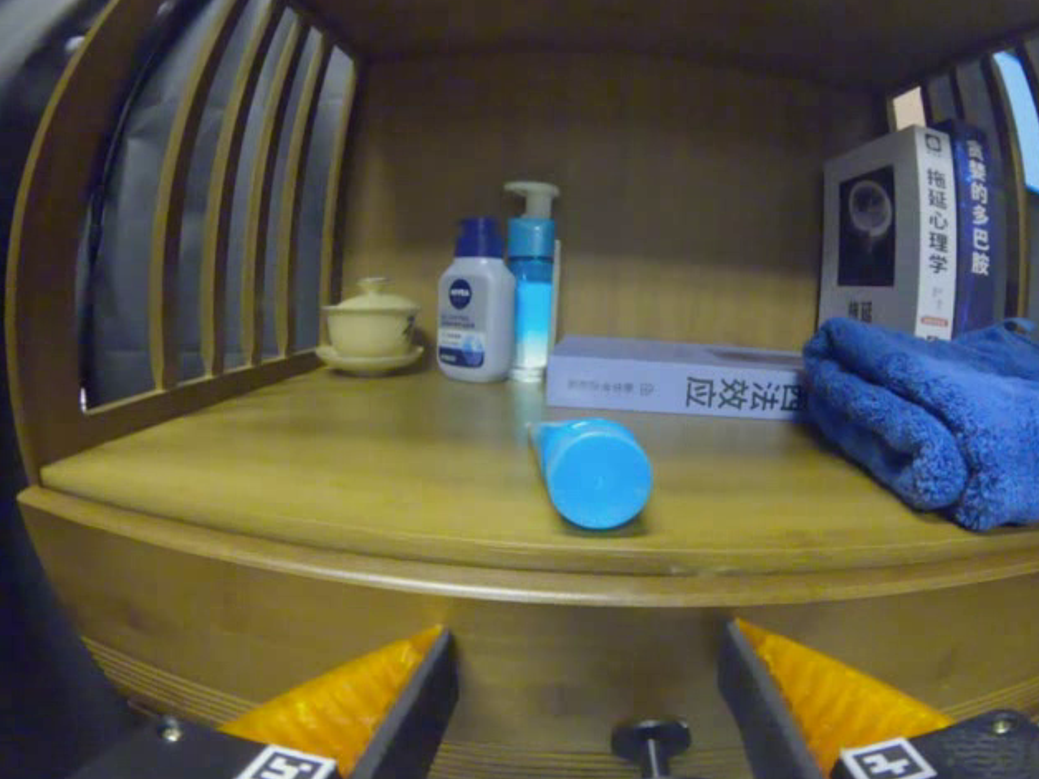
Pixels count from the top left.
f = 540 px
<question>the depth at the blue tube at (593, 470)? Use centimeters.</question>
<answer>15.4 centimeters, roughly.</answer>
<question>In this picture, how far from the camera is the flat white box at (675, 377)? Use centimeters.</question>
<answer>The camera is 32.0 centimeters from the flat white box at (675, 377).</answer>
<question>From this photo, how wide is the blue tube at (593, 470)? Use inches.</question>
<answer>Around 1.2 inches across.</answer>
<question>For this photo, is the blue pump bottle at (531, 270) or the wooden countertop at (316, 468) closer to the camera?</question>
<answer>The wooden countertop is closer to the camera.</answer>
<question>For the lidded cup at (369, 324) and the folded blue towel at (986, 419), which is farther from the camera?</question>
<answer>I'd go with the lidded cup.</answer>
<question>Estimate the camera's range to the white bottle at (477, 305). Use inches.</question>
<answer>Somewhere near 14.7 inches.</answer>
